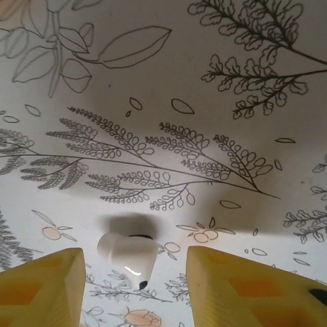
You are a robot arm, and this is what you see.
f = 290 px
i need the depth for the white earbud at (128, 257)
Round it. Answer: approx. 10 cm
